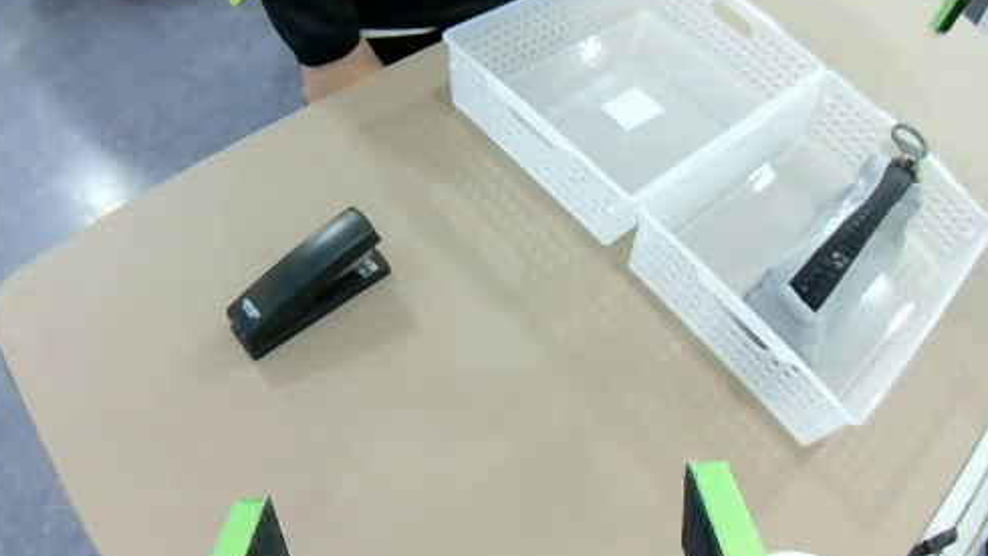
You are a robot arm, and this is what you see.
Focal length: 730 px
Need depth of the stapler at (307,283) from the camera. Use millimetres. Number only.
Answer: 474
